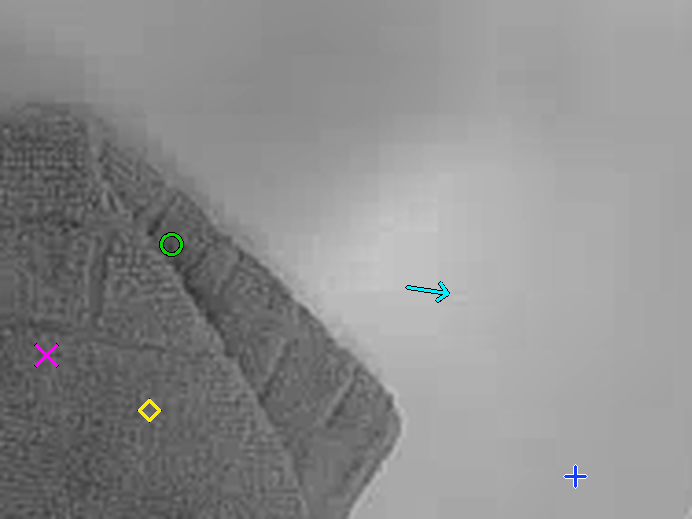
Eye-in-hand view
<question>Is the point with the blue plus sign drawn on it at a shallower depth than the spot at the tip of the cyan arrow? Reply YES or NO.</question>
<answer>NO</answer>
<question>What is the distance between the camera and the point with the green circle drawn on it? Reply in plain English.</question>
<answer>The point with the green circle drawn on it lies at roughly 246 mm from the camera.</answer>
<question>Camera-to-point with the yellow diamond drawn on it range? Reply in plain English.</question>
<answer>The range from the camera to the point with the yellow diamond drawn on it is 226 mm.</answer>
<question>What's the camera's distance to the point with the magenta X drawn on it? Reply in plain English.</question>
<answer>The distance from the camera to the point with the magenta X drawn on it is 212 mm.</answer>
